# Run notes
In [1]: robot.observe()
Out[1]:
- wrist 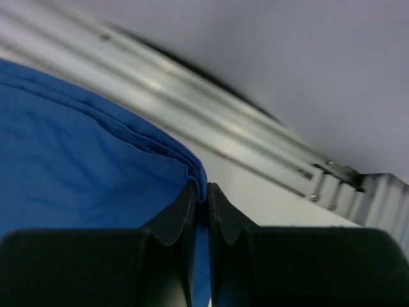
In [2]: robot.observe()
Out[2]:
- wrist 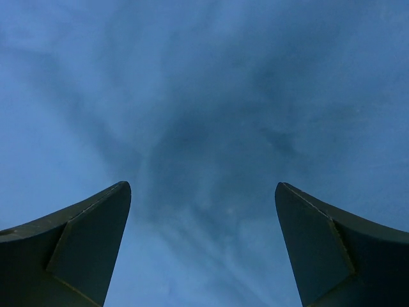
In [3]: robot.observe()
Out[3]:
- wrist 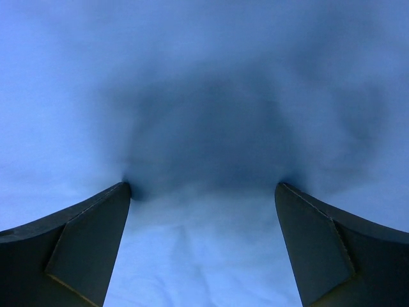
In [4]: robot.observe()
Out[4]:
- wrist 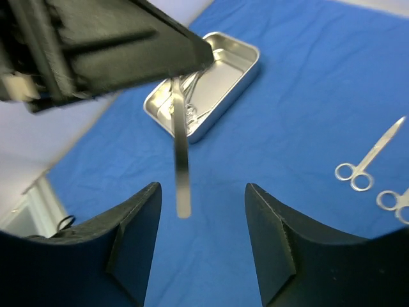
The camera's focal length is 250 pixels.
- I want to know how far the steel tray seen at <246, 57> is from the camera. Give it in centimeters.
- 52.9 cm.
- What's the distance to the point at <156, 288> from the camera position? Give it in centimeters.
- Approximately 42.1 cm.
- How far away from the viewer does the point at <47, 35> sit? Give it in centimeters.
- Its depth is about 10.3 cm.
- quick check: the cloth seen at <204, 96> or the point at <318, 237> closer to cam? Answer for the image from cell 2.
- The point at <318, 237> is closest.
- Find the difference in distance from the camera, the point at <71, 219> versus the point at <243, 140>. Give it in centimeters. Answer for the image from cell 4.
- The gap is 7.9 cm.
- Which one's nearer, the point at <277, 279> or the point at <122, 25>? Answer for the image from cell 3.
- The point at <122, 25>, it seems.
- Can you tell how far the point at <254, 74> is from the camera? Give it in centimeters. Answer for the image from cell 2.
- It's about 16.3 cm away.
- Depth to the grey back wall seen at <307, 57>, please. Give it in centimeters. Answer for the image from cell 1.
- Close to 18.5 cm.
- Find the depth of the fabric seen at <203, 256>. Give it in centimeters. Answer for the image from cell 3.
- 18.0 cm, roughly.
